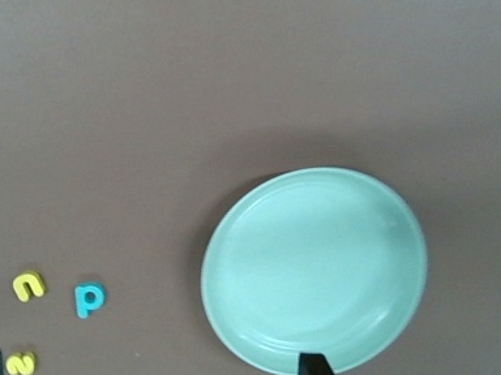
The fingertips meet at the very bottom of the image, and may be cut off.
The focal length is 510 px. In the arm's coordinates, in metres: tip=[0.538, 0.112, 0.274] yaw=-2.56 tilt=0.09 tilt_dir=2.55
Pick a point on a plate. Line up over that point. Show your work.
Plate: at (315, 271)
Going straight down, the gripper lands at: (160, 183)
Offset right in the image ≈ 0.139 m
Offset up in the image ≈ -0.085 m
Image right, in the arm's axes = (cos(yaw), sin(yaw)) = (cos(-2.56), sin(-2.56)) = (-0.836, -0.549)
Image up, in the arm's axes = (-sin(yaw), cos(yaw)) = (0.549, -0.836)
Move = offset right * image right + offset up * image up = 0.139 * (-0.836, -0.549) + (-0.085) * (0.549, -0.836) = (-0.163, -0.005) m
New position = tip + move = (0.538, 0.112) + (-0.163, -0.005) = (0.375, 0.107) m
Distance to move = sqrt((-0.163)^2 + (-0.005)^2) = 0.163 m
Already lined up (within 0.02 m)? 0.163 >= 0.02, so no
